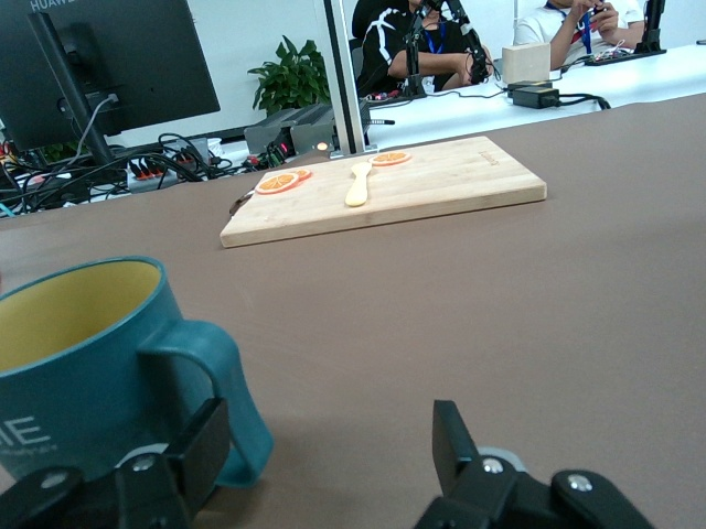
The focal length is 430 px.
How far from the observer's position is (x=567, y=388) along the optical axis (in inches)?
8.18

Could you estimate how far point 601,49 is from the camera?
1608mm

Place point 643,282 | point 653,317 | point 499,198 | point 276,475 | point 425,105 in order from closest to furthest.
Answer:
1. point 276,475
2. point 653,317
3. point 643,282
4. point 499,198
5. point 425,105

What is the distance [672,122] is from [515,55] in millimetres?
648

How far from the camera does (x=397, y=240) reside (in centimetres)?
39.4

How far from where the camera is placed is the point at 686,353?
0.214 meters

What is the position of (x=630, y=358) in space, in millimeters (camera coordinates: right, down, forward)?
(140, 46, 217)

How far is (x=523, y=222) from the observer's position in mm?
382

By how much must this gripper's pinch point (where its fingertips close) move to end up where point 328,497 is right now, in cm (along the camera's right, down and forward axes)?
(-0.1, 3.4, 1.4)

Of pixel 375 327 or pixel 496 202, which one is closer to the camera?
pixel 375 327

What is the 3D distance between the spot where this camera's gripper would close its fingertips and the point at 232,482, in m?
0.049

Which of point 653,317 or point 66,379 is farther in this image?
point 653,317

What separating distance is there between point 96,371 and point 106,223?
57.3 cm

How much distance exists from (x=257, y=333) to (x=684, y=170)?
0.442 m

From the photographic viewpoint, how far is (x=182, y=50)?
0.911 meters

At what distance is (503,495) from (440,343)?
0.158m

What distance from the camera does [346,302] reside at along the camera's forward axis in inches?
12.38

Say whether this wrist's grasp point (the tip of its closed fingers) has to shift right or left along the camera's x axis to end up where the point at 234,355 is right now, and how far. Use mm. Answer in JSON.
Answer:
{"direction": "left", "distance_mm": 34}

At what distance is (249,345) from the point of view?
0.940 ft

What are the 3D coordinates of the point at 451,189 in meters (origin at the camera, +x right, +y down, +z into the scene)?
(0.098, -0.083, 0.441)

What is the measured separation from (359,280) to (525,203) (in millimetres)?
197

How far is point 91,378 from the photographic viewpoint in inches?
5.35

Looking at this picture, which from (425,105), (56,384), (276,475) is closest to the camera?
(56,384)

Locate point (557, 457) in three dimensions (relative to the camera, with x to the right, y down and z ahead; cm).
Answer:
(8.4, 7.8, 17.6)

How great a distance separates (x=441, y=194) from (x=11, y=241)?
0.624m

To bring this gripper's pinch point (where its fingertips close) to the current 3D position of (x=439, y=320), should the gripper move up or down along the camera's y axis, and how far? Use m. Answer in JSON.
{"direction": "up", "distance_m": 0.030}

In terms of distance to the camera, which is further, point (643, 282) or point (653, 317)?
point (643, 282)
